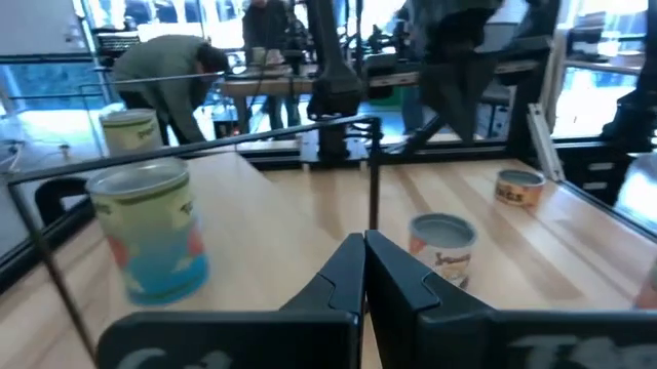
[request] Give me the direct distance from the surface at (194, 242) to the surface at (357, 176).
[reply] 367 mm
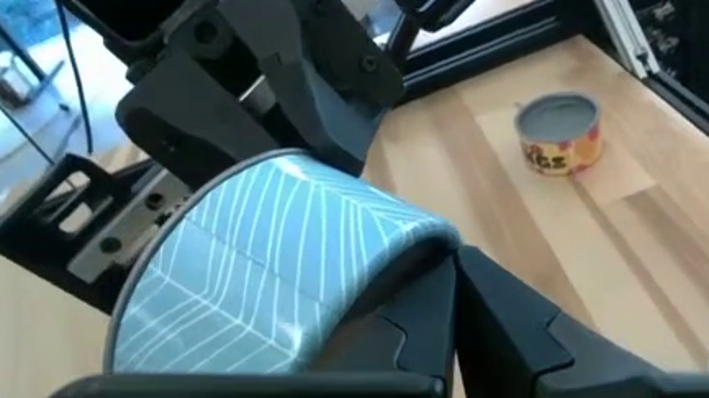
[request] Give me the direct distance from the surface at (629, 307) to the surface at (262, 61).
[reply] 254 mm
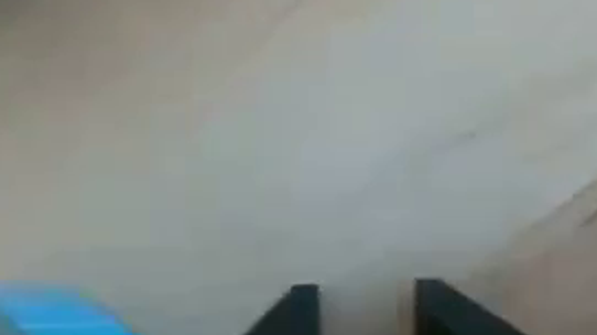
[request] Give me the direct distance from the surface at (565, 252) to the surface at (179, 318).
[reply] 64 mm
